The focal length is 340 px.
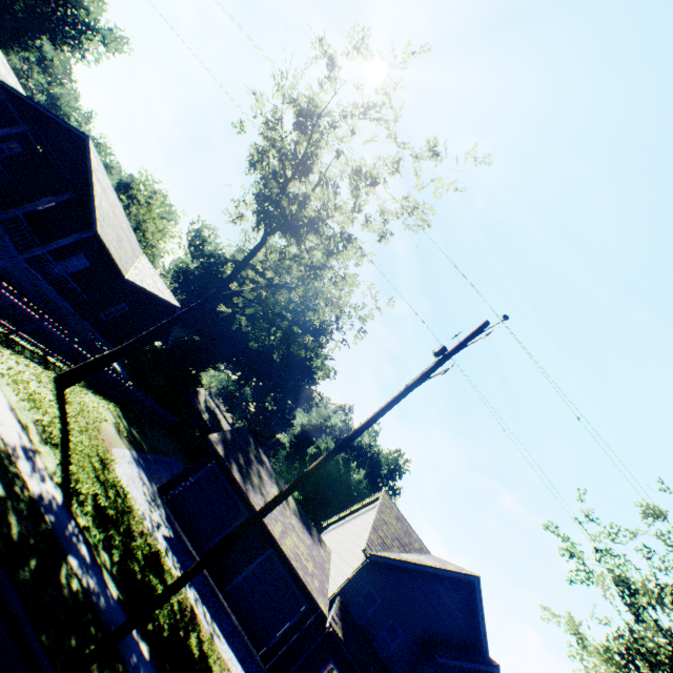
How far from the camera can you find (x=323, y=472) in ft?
167

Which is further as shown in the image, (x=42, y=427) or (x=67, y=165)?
(x=67, y=165)

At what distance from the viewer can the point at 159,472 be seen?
20578 mm

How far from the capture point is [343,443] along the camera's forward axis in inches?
317

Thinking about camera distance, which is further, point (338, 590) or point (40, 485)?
point (338, 590)

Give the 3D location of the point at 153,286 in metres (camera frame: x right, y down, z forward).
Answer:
(-12.93, -3.52, 23.70)

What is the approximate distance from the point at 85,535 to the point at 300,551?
13.0m

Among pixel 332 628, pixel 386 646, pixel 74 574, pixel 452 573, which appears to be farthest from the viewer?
pixel 386 646

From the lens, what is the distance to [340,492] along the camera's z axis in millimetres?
49875

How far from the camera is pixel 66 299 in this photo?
63.9 feet

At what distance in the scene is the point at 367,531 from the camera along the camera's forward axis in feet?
72.2

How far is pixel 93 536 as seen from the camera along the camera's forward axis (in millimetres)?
9055

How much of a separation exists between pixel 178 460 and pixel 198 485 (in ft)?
46.3

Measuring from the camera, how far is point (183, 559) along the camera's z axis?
1473 centimetres

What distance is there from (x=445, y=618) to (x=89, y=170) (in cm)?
3081

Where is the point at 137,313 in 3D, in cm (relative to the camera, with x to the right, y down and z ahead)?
(-1472, -167, 2486)

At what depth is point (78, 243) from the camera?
21.4m

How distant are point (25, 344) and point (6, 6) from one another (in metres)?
88.7

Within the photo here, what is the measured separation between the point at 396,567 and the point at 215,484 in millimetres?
11330

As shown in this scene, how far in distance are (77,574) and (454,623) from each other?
2010cm

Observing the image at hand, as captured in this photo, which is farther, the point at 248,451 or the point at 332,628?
the point at 248,451

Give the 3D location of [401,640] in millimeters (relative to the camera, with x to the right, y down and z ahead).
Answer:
(3450, 16242, 17953)

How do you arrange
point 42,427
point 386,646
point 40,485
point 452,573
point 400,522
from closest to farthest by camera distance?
point 40,485, point 42,427, point 452,573, point 400,522, point 386,646
